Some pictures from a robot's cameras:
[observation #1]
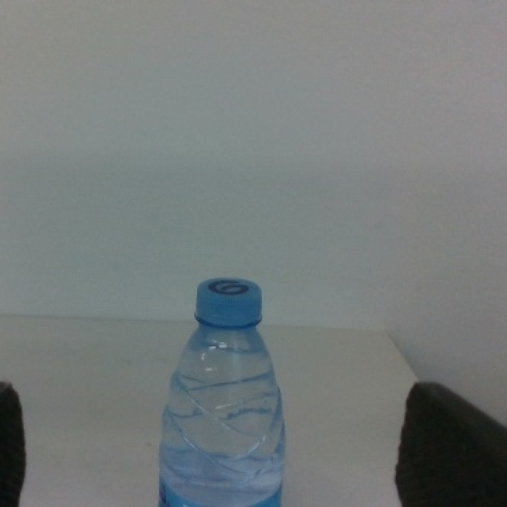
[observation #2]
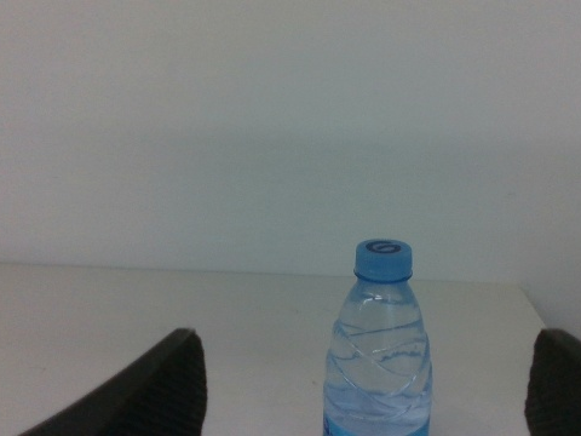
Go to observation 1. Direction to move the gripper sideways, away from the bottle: left.
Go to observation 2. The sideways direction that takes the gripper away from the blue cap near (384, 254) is left.
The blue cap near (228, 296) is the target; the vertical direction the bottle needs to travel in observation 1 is up.
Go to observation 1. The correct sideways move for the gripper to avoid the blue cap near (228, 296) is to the left.
